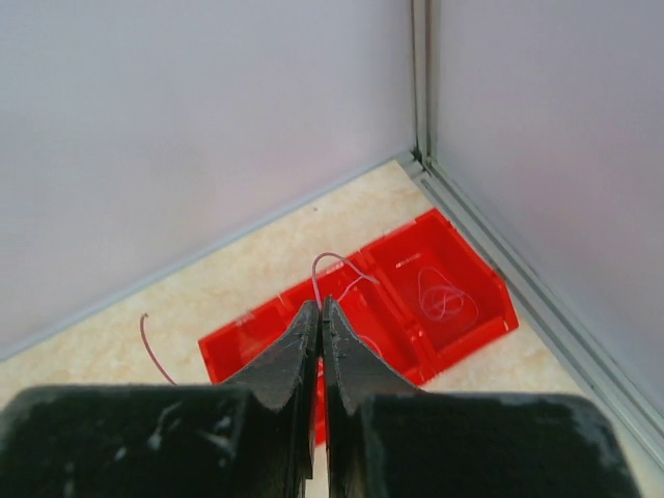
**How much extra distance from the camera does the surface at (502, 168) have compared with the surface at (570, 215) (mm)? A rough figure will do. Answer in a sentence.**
It's 83 mm farther away.

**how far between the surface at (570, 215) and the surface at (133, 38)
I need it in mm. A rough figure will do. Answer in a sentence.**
I get 515 mm.

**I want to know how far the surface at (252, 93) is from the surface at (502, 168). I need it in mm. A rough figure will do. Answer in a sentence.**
It comes to 346 mm.

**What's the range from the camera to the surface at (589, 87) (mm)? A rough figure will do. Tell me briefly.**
Around 354 mm.

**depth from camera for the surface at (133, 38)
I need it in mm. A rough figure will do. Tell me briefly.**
419 mm or so.

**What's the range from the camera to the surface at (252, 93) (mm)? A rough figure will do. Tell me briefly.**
Looks like 524 mm.

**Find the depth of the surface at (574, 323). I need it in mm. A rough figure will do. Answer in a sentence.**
It's about 530 mm away.

